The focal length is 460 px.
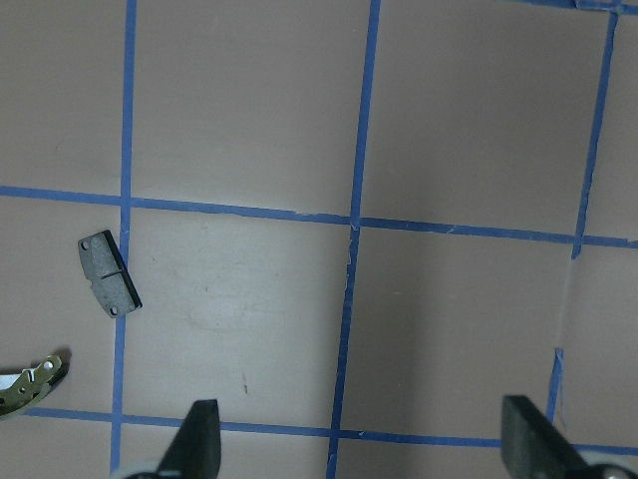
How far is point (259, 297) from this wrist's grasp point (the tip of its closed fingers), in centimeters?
34.3

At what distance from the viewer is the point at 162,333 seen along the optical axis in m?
0.496

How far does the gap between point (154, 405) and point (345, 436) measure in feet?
0.701

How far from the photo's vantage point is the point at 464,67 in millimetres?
472

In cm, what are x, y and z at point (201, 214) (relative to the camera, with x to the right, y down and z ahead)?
(-12.5, -2.8, 48.2)

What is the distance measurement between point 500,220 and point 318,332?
9.03 inches

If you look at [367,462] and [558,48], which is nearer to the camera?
[558,48]

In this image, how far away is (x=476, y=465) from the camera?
1.727 feet

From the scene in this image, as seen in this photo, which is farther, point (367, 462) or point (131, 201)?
point (367, 462)

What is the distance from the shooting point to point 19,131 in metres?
0.466

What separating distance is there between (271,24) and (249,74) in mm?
53

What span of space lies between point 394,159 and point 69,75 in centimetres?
33.8

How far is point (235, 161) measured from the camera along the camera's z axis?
47.6cm

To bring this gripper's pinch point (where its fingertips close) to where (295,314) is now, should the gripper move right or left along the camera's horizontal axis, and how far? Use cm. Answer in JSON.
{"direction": "left", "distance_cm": 4.1}

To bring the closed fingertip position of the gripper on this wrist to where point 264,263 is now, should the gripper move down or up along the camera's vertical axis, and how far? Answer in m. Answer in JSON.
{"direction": "up", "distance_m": 0.034}

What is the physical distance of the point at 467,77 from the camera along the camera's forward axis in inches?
18.62

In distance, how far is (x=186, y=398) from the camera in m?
0.506

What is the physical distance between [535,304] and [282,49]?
0.381 m

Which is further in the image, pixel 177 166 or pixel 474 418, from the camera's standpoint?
pixel 474 418

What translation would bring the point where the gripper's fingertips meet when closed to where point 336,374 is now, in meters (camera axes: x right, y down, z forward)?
(0.004, 0.089, 0.348)

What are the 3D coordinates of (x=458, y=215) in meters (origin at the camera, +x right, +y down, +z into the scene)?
(0.145, -0.028, 0.490)

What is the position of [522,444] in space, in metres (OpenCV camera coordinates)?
(0.056, 0.057, 0.129)

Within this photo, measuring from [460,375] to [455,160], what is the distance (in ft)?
0.774

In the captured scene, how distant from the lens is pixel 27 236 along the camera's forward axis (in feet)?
1.574

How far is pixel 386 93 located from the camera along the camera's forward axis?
1.550ft
